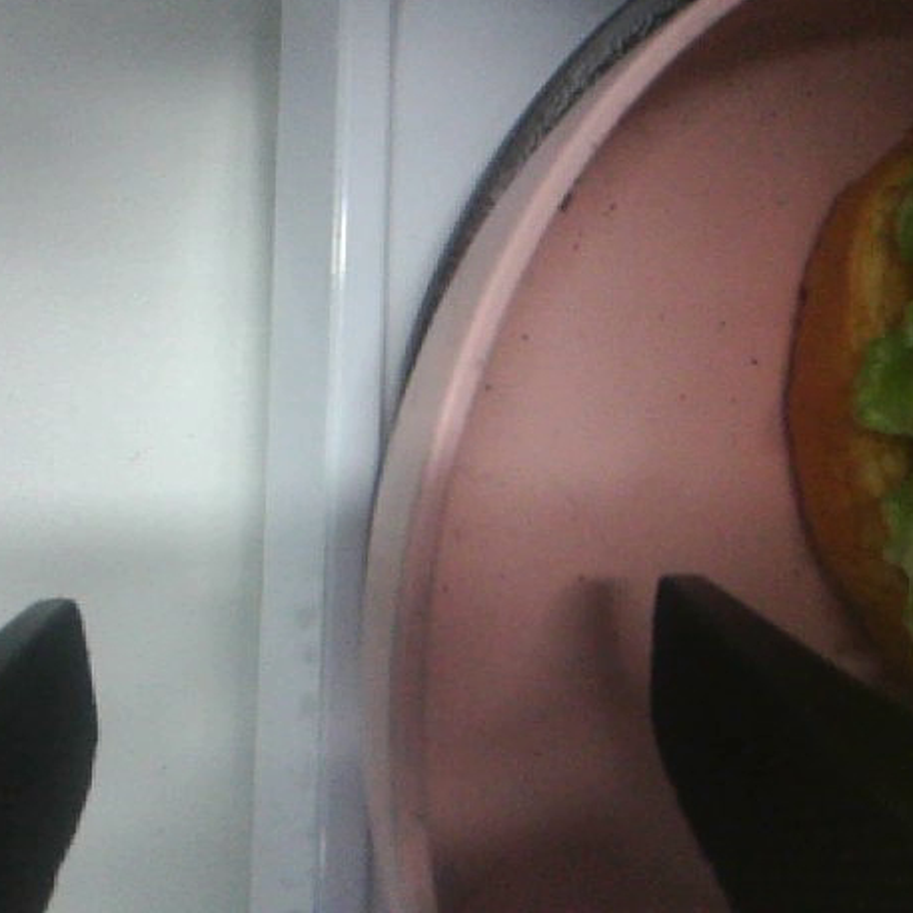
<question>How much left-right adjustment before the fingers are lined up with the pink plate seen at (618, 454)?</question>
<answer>Right by 0.039 m</answer>
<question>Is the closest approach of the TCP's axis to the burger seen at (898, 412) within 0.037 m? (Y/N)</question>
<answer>N</answer>
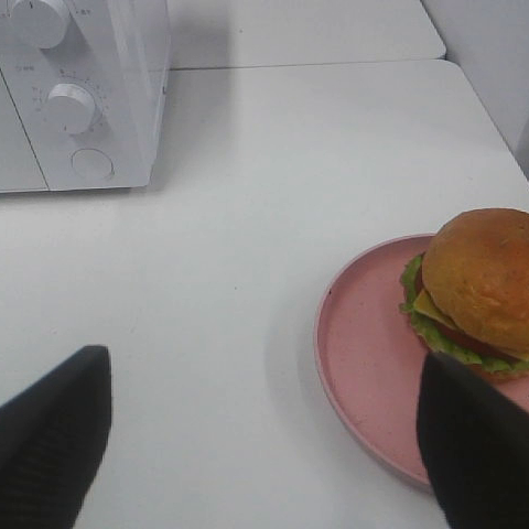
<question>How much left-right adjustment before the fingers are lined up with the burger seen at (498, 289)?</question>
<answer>Right by 0.143 m</answer>
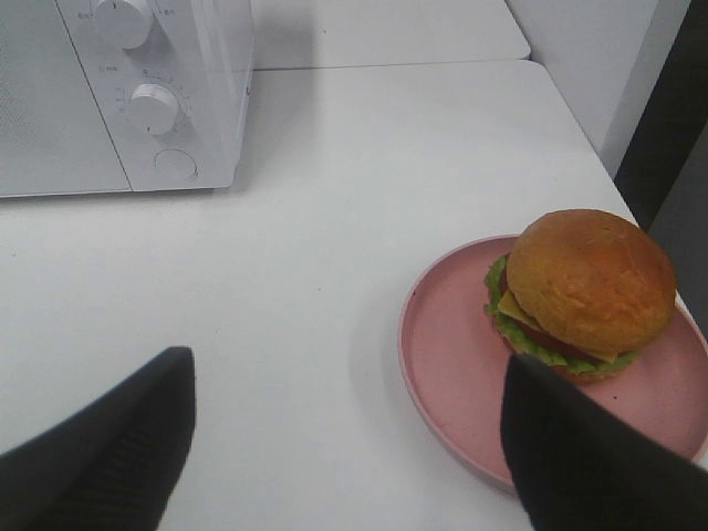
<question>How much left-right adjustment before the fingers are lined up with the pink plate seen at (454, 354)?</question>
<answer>Right by 0.078 m</answer>
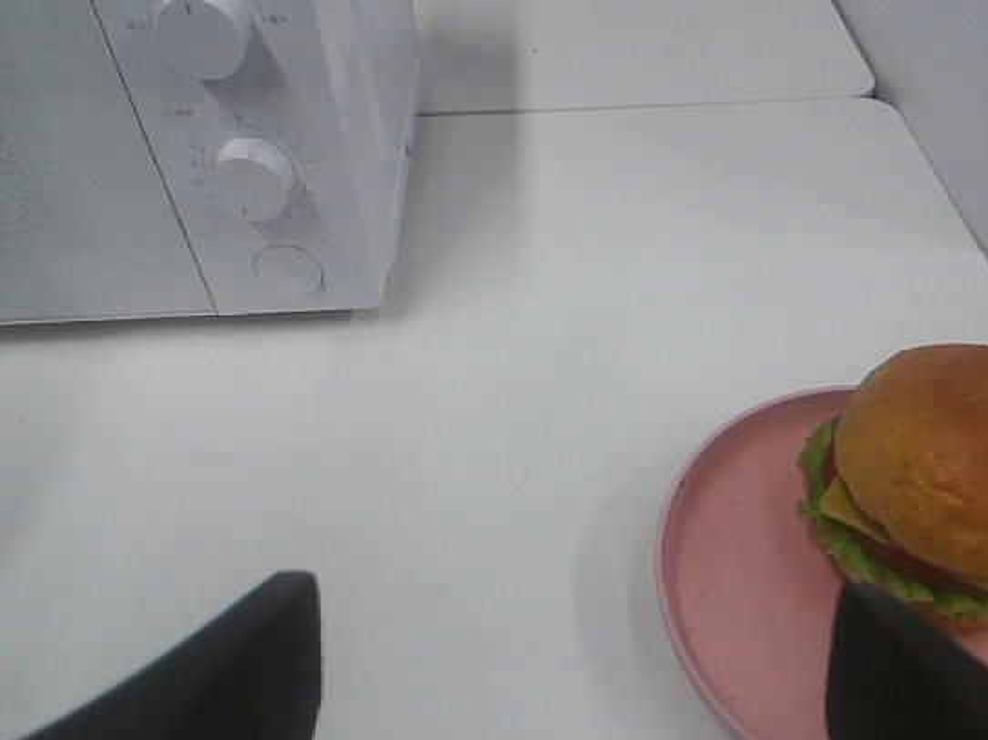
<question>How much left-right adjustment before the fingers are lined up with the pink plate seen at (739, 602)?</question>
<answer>Right by 0.073 m</answer>
